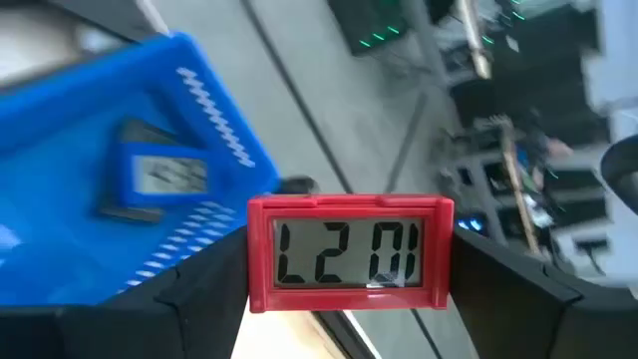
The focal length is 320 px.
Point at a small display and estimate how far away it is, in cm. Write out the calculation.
Location: (357, 252)
Endpoints: (274, 252), (422, 252)
Span in the image = 422 - 274 = 148 px
Actual span ≈ 4.2 cm
Distance from the camera = focal length × actual span / span in the image = 320 × 4.2 / 148 = 9.1 cm
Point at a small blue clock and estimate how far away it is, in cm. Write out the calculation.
Location: (164, 174)
Endpoints: (120, 174), (210, 174)
Span in the image = 210 - 120 = 90 px
Actual span ≈ 5.9 cm
Distance from the camera = focal length × actual span / span in the image = 320 × 5.9 / 90 = 21.0 cm
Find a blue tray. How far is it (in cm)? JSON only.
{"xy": [76, 254], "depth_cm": 17.9}
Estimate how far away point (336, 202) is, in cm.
9.0
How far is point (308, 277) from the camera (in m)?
0.091
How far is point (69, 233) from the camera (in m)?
0.178
